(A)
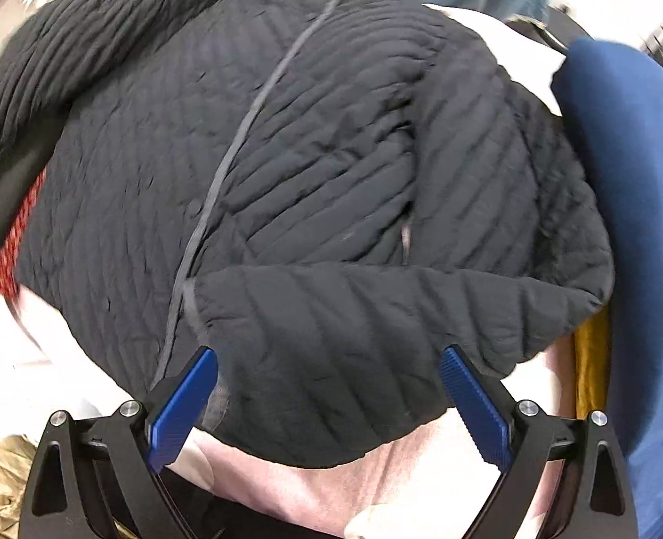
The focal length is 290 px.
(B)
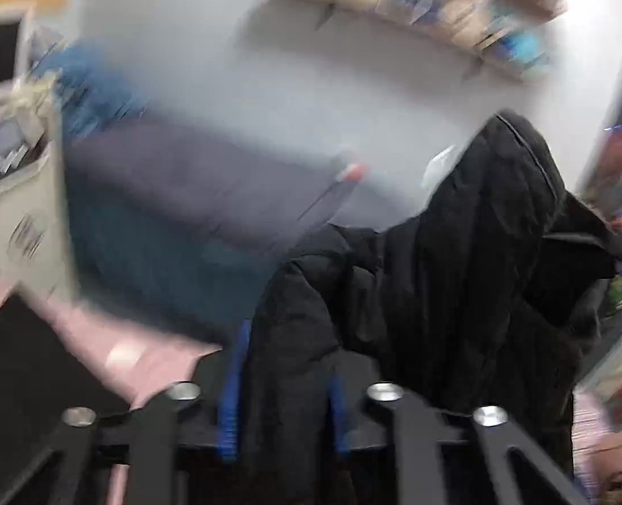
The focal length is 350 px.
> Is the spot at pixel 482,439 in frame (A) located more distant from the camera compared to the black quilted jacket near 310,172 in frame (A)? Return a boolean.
False
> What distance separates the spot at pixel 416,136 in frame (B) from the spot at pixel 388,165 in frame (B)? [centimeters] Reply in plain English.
Straight-line distance, the spot at pixel 416,136 in frame (B) to the spot at pixel 388,165 in frame (B): 19.2 cm.
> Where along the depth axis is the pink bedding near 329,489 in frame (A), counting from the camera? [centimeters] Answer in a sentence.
Relative to the camera, the pink bedding near 329,489 in frame (A) sits at a depth of 20.5 cm.
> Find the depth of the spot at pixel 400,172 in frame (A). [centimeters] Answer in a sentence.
The spot at pixel 400,172 in frame (A) lies at roughly 20.7 cm from the camera.
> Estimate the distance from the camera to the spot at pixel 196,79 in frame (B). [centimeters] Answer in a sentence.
The distance from the camera to the spot at pixel 196,79 in frame (B) is 157.6 cm.
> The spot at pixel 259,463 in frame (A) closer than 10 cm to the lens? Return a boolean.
False
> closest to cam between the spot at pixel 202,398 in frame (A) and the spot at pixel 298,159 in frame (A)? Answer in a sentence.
The spot at pixel 202,398 in frame (A) and the spot at pixel 298,159 in frame (A) differ in depth, and the closer of them is the spot at pixel 202,398 in frame (A).
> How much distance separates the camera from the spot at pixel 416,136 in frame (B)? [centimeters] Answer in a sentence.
Seen from the camera, the spot at pixel 416,136 in frame (B) lies at a depth of 148.2 cm.
